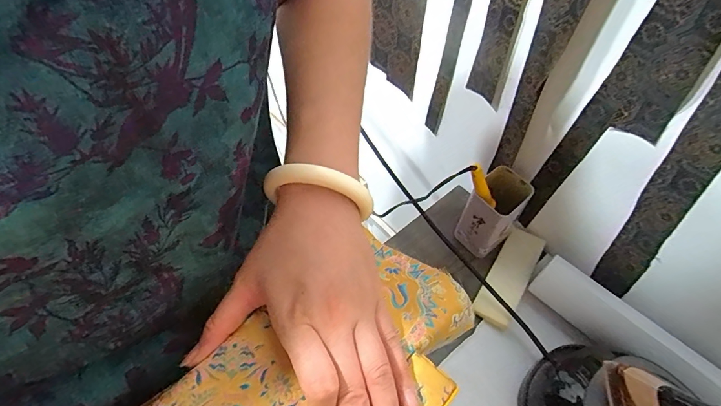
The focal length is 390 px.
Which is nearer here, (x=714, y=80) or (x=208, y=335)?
(x=208, y=335)

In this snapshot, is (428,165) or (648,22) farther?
(428,165)

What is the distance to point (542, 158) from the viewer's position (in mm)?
499

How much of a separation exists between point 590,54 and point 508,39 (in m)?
0.088

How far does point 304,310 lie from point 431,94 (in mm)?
461

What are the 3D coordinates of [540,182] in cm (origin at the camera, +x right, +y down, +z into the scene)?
(24.8, -2.8, 53.1)

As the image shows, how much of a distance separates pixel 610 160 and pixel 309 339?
393 millimetres

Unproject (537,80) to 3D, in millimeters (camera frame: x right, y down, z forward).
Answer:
(201, -139, 437)

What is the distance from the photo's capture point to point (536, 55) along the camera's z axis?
0.428 meters

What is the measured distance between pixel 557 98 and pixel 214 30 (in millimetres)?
405

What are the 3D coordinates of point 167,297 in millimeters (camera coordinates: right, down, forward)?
(-122, 59, 243)

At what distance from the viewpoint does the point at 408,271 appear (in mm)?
295

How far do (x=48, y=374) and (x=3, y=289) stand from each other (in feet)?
0.261

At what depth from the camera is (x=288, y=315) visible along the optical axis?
0.730 feet

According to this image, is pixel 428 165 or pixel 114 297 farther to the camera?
pixel 428 165

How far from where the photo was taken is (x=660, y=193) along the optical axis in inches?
16.07

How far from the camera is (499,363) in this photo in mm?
485

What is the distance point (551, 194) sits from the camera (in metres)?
0.524

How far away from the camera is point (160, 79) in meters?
0.163

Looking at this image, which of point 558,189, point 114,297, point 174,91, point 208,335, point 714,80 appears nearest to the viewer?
point 174,91

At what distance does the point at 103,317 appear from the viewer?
0.215m

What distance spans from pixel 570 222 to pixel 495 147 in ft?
0.461

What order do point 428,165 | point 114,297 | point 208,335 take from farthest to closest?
point 428,165 → point 208,335 → point 114,297
